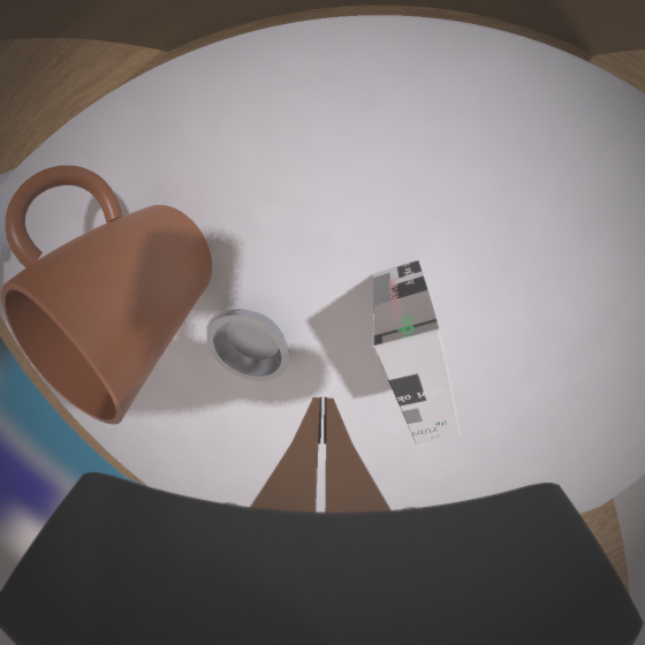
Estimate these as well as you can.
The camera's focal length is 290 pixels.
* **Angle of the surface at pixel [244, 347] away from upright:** 89 degrees
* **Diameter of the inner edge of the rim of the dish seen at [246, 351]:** 4 cm
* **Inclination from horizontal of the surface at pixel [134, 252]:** 86 degrees
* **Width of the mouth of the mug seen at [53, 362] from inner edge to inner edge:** 7 cm
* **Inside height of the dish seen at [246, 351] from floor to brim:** 1 cm
